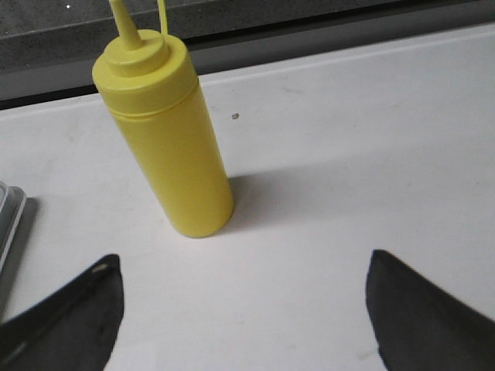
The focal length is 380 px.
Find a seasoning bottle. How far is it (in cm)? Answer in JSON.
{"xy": [166, 135], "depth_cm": 23.3}
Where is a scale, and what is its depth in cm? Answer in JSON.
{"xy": [8, 217], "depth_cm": 36.0}
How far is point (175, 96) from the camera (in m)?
0.221
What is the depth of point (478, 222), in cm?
30.1
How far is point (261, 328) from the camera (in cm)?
27.5
